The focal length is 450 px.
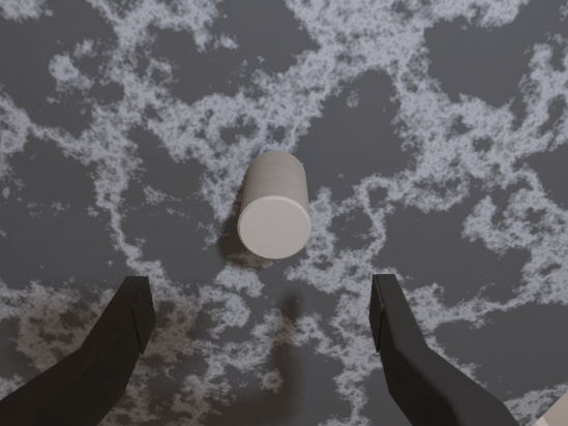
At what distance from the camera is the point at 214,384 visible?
0.930ft

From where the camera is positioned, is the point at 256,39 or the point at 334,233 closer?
the point at 256,39

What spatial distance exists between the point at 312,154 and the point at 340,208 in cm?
3.2

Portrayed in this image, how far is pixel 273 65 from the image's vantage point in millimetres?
192

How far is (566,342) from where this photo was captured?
26.8cm

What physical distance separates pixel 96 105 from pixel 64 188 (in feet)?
0.152

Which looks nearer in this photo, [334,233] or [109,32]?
[109,32]

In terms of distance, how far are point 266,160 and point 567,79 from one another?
0.444 ft

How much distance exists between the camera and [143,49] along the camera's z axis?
188 mm

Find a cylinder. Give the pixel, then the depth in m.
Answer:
(274, 207), 0.169 m

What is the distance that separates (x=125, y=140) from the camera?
207 millimetres

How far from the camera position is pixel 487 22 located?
0.602 ft

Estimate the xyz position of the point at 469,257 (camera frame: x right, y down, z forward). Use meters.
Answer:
(0.098, 0.024, 0.239)

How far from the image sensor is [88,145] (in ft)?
0.684

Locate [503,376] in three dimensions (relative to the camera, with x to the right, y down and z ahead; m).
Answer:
(0.136, 0.102, 0.282)

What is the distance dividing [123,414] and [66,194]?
158 millimetres

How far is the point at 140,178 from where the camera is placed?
217 millimetres
